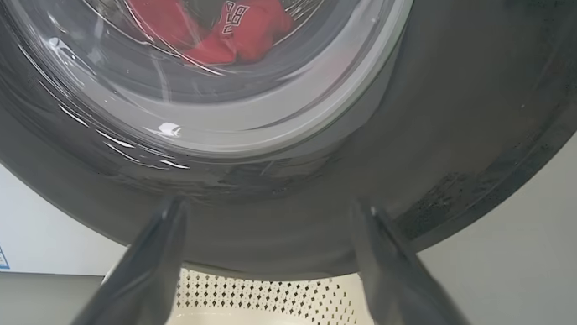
Measure how far the spot at (54, 7) and the spot at (529, 231) are from each other. I need it in m.
=> 0.882 m
The spot at (39, 237) — depth? I need it in m.
=> 0.500 m
Am I right that the spot at (216, 285) is closer to the camera than the spot at (529, 231), or not?
=> yes
